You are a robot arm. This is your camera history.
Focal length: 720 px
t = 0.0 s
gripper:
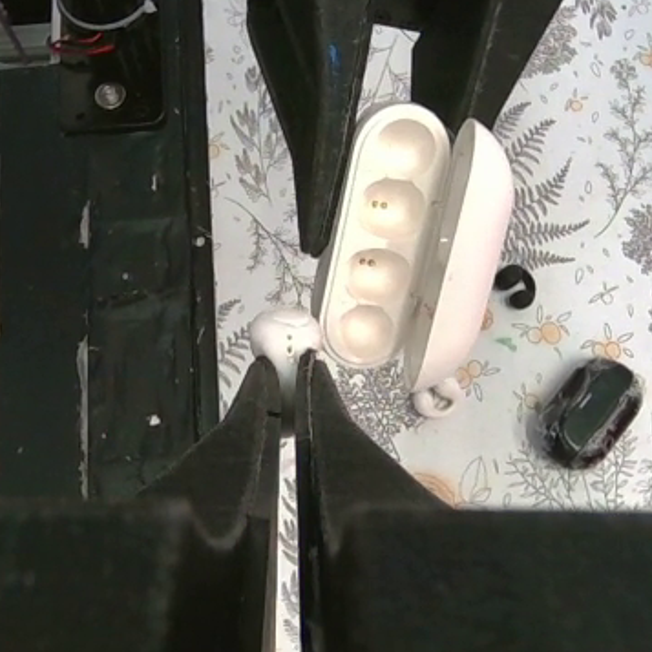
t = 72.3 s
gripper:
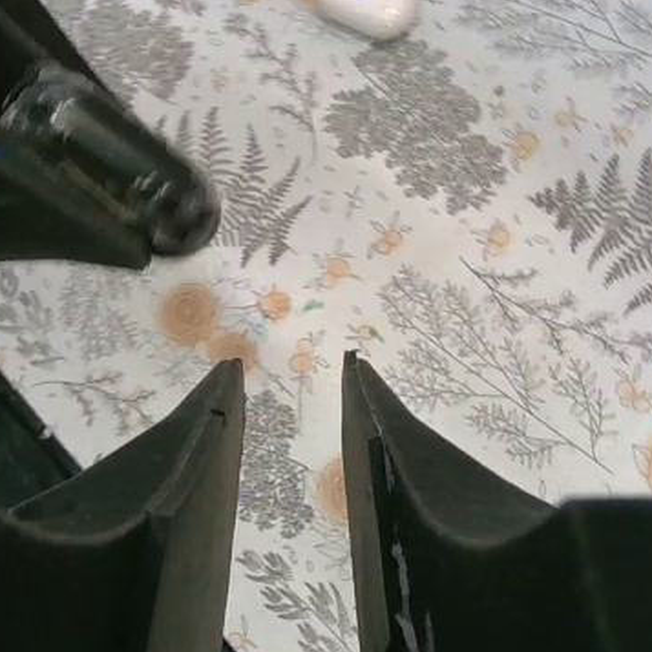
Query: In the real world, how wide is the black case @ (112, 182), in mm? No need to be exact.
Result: 23
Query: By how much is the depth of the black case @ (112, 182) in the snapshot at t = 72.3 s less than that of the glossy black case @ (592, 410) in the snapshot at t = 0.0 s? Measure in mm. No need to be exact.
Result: 189
